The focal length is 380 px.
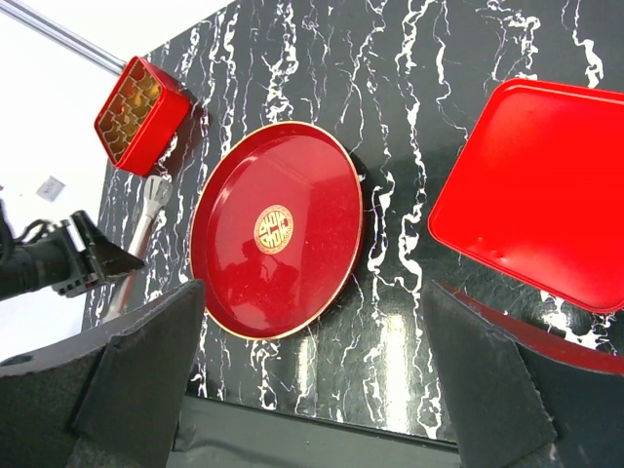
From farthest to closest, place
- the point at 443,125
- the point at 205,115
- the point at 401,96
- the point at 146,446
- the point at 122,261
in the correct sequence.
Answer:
the point at 205,115 → the point at 122,261 → the point at 401,96 → the point at 443,125 → the point at 146,446

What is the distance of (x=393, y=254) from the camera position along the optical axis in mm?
436

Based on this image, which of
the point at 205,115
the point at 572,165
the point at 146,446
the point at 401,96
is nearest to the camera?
the point at 146,446

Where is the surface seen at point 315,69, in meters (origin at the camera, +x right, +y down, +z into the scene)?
(-0.001, -0.249, 0.562)

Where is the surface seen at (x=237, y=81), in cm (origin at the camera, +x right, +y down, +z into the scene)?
(-13.6, -27.2, 66.0)

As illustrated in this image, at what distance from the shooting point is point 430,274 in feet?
1.339

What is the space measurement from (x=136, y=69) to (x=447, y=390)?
865 mm

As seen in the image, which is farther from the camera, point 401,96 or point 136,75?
point 136,75

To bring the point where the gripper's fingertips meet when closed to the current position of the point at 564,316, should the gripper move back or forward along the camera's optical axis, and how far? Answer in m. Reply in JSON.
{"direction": "forward", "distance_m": 0.185}

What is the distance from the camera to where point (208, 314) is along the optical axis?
542mm

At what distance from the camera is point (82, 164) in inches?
34.17

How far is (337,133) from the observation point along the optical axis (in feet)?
1.690

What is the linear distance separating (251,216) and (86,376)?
50.2 centimetres

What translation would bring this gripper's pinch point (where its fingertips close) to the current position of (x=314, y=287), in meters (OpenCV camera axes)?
(0.000, 0.042, 0.332)

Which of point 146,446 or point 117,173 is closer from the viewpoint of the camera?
point 146,446

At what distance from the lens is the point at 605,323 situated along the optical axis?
0.317m

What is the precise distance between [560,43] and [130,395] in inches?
18.66

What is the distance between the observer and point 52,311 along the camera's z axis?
2.618ft

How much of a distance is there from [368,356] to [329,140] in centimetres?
27.1

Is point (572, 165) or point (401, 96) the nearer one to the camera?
point (572, 165)

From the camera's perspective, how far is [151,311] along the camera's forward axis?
0.350 ft

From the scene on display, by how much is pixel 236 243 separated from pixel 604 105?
46.6 centimetres

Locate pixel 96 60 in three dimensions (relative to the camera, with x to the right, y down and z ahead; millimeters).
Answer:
(-527, -425, 905)

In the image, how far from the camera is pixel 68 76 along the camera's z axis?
0.858 metres

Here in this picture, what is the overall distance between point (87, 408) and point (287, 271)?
1.435 feet

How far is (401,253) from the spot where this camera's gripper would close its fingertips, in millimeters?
299

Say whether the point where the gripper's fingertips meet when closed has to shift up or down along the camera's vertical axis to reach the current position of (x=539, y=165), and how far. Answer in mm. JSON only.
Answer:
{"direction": "up", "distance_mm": 90}
